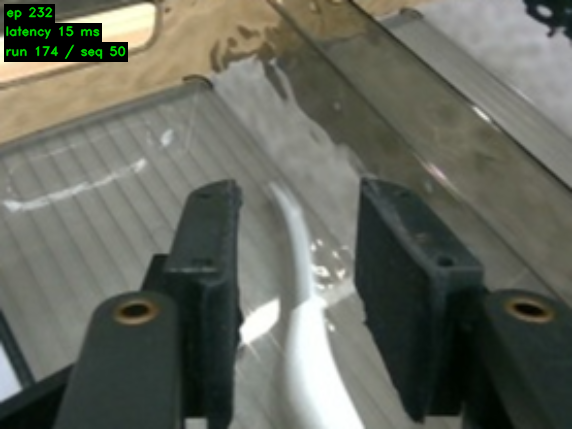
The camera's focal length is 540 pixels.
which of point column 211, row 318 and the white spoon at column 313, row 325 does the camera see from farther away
Probably the white spoon at column 313, row 325.
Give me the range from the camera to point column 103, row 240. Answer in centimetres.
The camera is 23.6 cm from point column 103, row 240.
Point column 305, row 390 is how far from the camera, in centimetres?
Around 20.9 cm.
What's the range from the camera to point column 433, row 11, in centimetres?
It's roughly 39.4 cm from the lens.
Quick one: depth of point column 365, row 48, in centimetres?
I'd estimate 25.9 cm.
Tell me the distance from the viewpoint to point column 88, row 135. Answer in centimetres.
26.5 cm or so.
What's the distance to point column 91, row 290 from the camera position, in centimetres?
I'd estimate 22.1 cm.
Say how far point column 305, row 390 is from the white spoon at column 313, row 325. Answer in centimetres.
About 2.6 cm.
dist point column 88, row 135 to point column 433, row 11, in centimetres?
26.6 cm or so.
